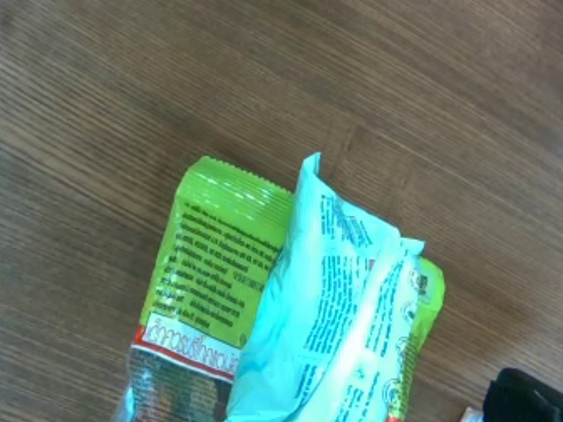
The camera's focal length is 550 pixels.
the spot at (87, 273) depth (centimeters) = 22.3
depth to the spot at (300, 302) (centimeters) = 20.8
the spot at (87, 273) ↔ the spot at (547, 129) distance (centimeters) = 27.3
the spot at (382, 168) or the spot at (257, 305) farther away = spot at (382, 168)
the spot at (444, 243) depth (from camera) (centimeters) = 29.5
the spot at (547, 129) depth (centimeters) = 33.7
est. distance the spot at (382, 168) to the spot at (257, 305) (centimeters) = 10.8
